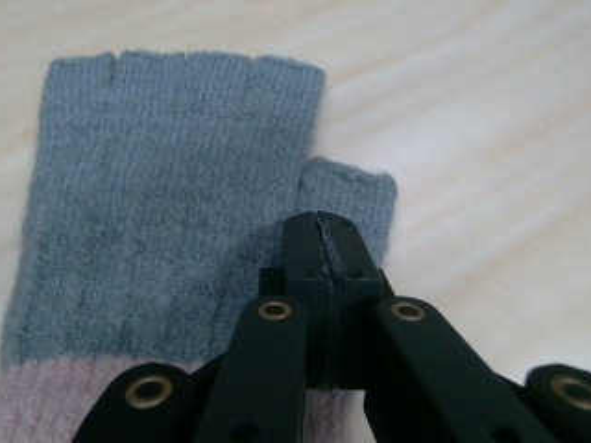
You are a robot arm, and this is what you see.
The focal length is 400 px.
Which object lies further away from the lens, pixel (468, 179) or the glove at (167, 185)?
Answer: Pixel (468, 179) is the more distant one.
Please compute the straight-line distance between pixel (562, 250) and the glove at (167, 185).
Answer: 11.9 cm or so.
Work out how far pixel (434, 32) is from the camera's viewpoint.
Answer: 15.6 cm, roughly.
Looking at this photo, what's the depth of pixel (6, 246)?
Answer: That's 11.5 cm.
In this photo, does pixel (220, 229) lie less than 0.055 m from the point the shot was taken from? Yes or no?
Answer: no
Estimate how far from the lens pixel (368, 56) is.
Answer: I'd estimate 15.0 cm.
